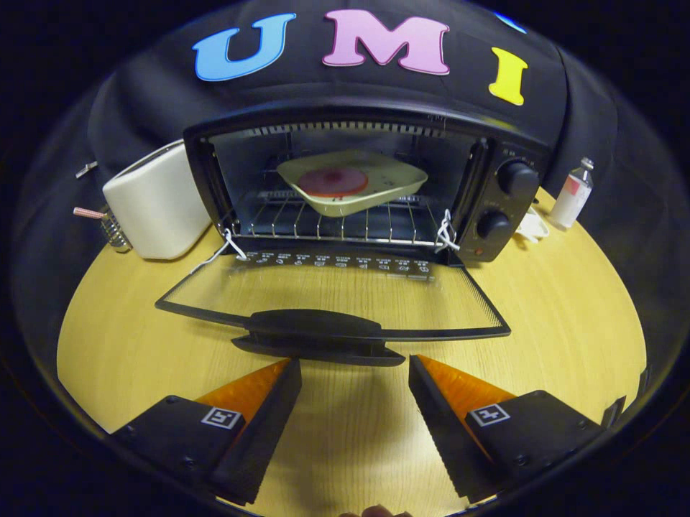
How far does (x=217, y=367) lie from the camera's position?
180 mm

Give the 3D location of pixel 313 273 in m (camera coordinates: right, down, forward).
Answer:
(-0.036, 0.020, 0.262)

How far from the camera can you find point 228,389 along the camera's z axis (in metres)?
0.09

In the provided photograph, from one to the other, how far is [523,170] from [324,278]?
237mm

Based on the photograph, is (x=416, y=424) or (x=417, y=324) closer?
(x=416, y=424)

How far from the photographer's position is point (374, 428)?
0.462ft

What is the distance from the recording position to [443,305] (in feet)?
0.76

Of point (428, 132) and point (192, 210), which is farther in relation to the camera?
point (192, 210)

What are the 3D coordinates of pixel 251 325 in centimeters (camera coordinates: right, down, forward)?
(-6.5, 5.2, 14.7)

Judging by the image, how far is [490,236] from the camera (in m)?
0.21

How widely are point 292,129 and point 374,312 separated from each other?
204mm

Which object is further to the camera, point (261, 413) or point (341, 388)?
point (341, 388)

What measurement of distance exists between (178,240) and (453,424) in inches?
14.41

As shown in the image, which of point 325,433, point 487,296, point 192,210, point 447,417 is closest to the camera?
point 447,417

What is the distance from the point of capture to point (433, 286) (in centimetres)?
24.9

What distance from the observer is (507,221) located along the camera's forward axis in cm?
19.8

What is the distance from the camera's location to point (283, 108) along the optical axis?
0.461 ft

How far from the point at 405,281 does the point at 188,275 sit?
0.27m

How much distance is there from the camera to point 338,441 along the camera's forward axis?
13.2 centimetres

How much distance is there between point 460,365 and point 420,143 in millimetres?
364

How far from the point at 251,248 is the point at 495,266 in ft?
1.01

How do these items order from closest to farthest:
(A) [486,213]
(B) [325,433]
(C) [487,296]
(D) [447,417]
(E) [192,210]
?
(D) [447,417] < (B) [325,433] < (A) [486,213] < (C) [487,296] < (E) [192,210]

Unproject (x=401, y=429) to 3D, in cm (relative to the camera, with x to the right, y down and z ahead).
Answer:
(4.4, 15.8, 13.8)
